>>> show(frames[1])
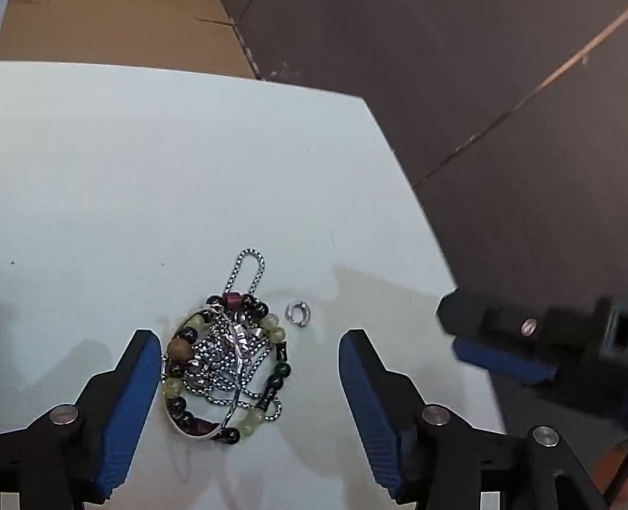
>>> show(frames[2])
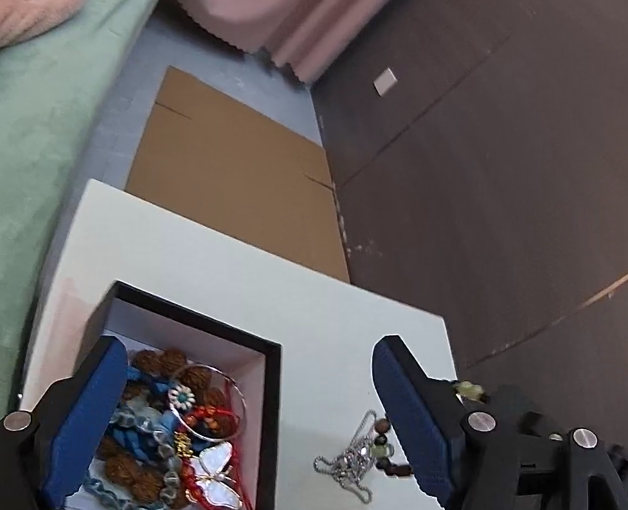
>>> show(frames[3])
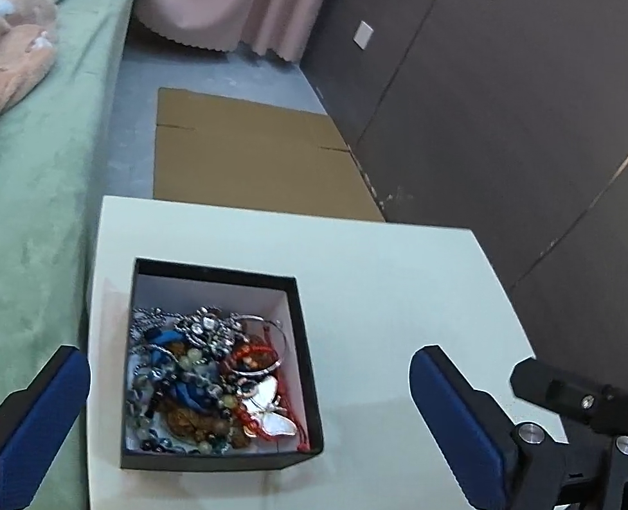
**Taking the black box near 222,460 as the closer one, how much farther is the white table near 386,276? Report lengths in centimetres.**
Approx. 20.6 cm.

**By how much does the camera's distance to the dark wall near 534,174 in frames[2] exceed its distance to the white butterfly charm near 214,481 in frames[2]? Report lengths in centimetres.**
Approx. 60.5 cm.

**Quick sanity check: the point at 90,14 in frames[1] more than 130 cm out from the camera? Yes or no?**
No.

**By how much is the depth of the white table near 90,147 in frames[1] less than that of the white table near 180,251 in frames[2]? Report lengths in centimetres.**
11.5 cm.

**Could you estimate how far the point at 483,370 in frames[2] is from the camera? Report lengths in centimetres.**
Approx. 75.5 cm.

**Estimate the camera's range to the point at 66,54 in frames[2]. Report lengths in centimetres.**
Approx. 29.6 cm.

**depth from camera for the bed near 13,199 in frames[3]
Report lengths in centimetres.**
Approx. 25.5 cm.

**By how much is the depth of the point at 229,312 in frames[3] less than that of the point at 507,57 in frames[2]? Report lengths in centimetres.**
63.7 cm.

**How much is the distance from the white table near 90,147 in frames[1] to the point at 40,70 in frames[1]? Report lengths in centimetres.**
Approx. 6.2 cm.

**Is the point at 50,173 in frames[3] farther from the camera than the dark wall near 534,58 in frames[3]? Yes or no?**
No.

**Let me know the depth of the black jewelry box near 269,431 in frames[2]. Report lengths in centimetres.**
Approx. 19.6 cm.

